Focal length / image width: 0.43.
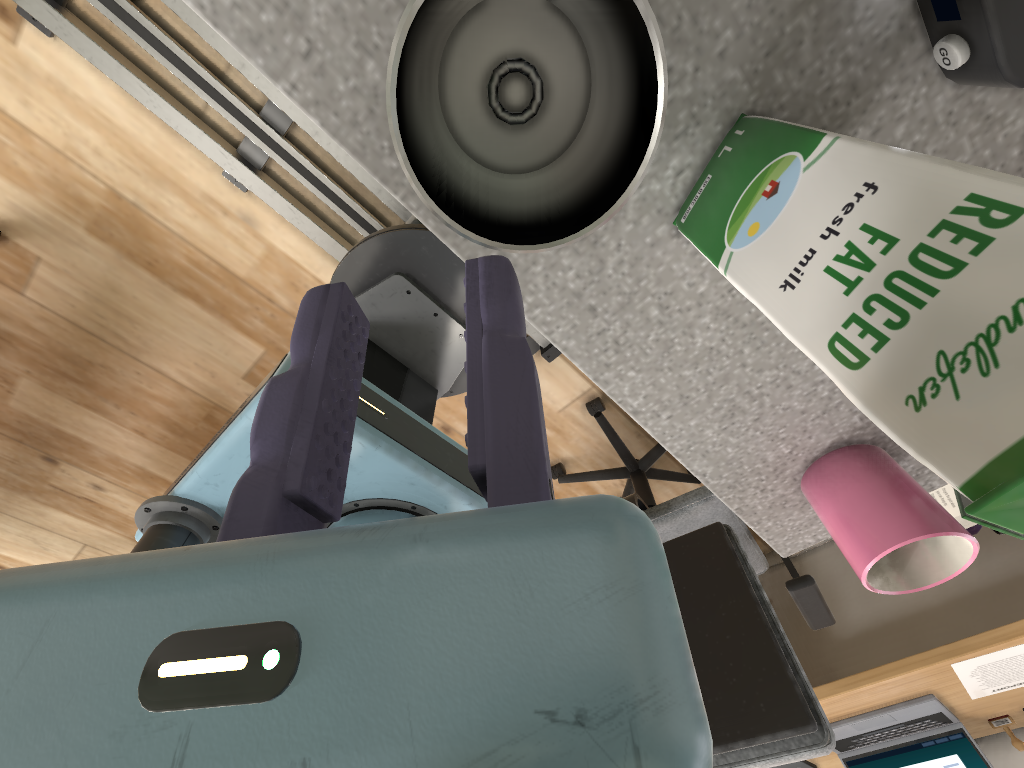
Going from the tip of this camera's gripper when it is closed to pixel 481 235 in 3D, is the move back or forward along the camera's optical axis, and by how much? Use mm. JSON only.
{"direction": "forward", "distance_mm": 53}

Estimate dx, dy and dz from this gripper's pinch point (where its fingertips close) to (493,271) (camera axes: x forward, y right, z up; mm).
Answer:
(-11, 6, 1)

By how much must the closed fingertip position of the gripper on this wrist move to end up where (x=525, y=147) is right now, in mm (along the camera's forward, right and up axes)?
(140, 18, 106)

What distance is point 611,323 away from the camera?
1.068ft

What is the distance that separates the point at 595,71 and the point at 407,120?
119 millimetres

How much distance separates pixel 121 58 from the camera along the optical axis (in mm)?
943

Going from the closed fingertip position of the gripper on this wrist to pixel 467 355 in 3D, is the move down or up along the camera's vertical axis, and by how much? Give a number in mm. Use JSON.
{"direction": "down", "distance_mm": 19}

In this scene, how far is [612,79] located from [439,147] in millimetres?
80

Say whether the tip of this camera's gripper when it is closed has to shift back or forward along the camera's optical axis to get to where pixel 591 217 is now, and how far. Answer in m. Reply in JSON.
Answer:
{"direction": "forward", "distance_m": 0.054}

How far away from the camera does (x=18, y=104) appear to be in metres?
1.001

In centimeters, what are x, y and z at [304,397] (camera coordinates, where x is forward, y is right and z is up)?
(9.2, -4.2, -0.3)

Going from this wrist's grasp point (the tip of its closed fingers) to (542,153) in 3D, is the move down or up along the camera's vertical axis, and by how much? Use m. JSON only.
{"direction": "up", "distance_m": 0.104}

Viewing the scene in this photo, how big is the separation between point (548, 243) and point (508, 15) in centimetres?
13.8

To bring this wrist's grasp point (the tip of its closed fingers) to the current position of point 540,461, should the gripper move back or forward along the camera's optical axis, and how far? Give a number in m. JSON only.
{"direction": "back", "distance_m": 0.040}

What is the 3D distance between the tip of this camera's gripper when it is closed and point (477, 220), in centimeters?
7.5

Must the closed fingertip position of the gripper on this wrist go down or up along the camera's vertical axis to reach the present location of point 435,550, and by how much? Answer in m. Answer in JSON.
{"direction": "down", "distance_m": 0.045}

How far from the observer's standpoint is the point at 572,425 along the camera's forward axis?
1.586 meters

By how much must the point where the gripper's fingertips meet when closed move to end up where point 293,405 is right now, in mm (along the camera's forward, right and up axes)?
(-25, -32, -29)

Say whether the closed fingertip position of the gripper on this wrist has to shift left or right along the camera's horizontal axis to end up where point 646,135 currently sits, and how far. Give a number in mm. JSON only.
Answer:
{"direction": "right", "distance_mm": 56}

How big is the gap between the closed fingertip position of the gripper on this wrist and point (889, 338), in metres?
0.123
